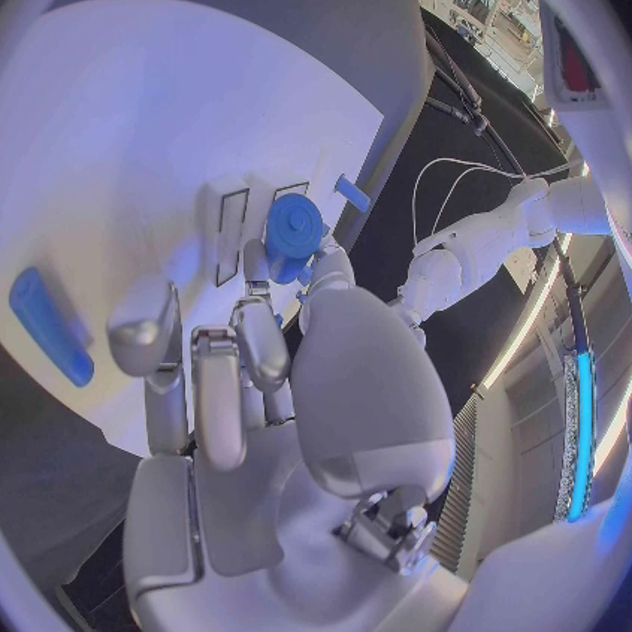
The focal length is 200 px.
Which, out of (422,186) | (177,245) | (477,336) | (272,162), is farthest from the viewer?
(477,336)

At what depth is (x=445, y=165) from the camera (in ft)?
1.697

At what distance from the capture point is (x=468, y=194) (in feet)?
1.719

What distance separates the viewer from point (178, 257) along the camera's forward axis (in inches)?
3.57

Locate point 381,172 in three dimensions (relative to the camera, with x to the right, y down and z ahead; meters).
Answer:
(0.176, -0.293, 0.458)

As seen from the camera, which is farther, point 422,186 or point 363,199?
point 422,186

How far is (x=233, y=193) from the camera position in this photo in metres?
0.090

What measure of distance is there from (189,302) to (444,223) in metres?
0.762

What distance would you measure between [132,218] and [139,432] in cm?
17.5

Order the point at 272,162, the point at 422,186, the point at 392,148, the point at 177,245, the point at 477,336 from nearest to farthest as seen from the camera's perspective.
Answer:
the point at 177,245 → the point at 272,162 → the point at 392,148 → the point at 422,186 → the point at 477,336

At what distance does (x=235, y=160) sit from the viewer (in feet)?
0.285

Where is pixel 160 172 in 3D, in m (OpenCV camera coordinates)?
(-0.061, -0.046, 0.057)

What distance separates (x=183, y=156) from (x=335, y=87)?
0.120 m

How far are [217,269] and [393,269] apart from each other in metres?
0.848

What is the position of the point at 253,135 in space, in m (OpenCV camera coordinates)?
(-0.032, -0.077, 0.086)

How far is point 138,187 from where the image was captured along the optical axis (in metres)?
0.051

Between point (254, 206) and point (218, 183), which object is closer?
point (218, 183)

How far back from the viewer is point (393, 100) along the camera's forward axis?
0.221 m

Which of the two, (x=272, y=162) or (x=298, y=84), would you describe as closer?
(x=298, y=84)

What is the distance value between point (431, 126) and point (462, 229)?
0.407 metres

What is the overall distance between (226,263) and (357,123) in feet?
0.593

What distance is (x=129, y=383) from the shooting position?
3.87 inches

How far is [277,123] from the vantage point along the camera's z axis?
0.308 ft
